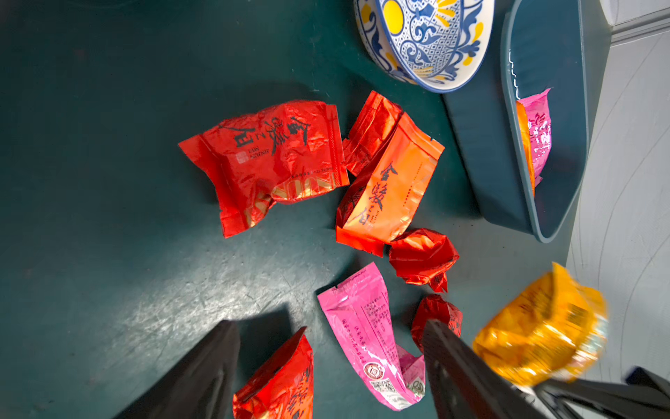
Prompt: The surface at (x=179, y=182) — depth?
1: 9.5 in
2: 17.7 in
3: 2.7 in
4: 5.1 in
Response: 4

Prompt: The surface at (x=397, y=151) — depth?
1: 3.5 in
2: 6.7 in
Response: 2

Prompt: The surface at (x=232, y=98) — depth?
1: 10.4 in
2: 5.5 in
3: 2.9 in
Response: 2

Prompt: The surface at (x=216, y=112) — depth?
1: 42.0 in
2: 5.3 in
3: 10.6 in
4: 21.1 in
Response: 2

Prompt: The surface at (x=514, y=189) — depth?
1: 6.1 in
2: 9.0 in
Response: 2

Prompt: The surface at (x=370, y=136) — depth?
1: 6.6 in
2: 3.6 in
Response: 1

